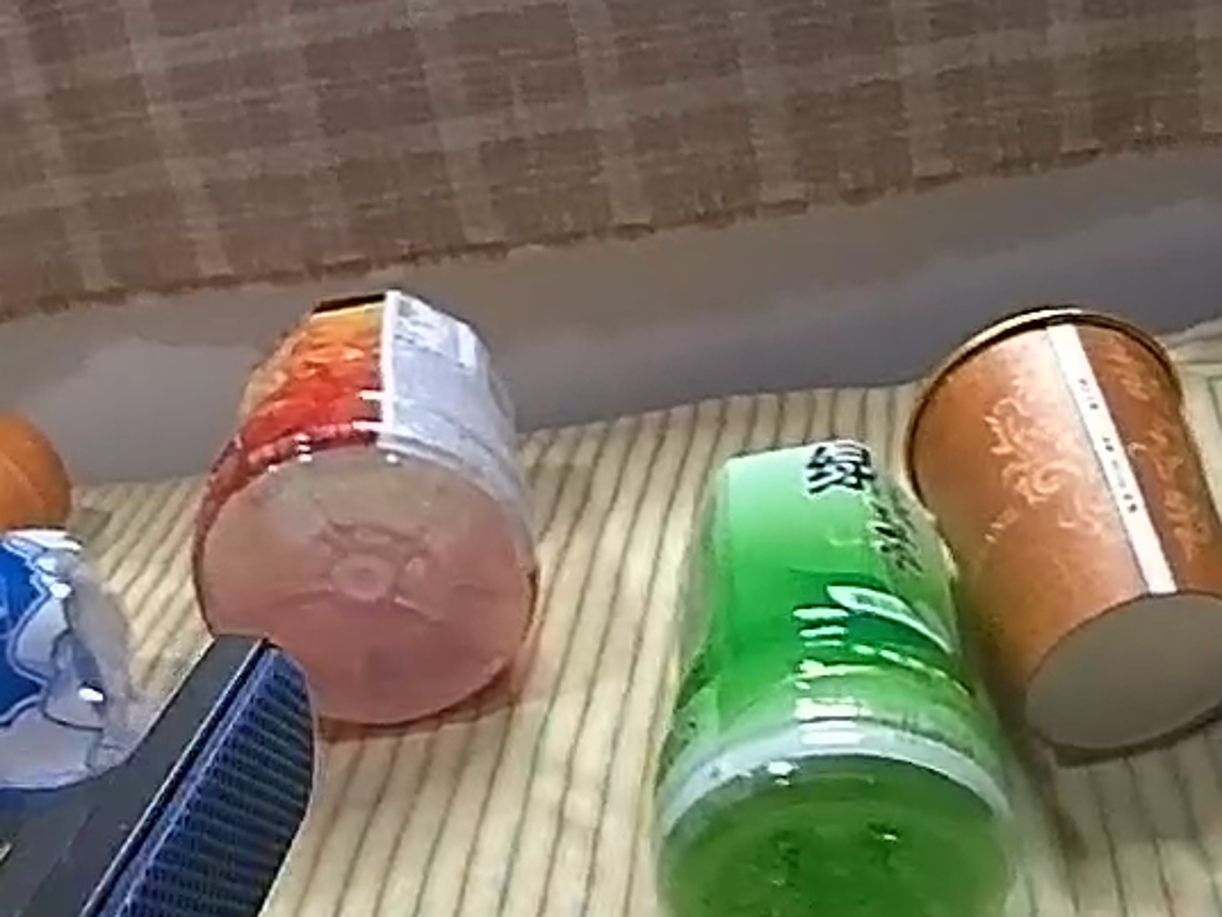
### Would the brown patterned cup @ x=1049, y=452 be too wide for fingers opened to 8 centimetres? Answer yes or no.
no

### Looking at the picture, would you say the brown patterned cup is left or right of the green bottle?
right

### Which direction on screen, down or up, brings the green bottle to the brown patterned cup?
up

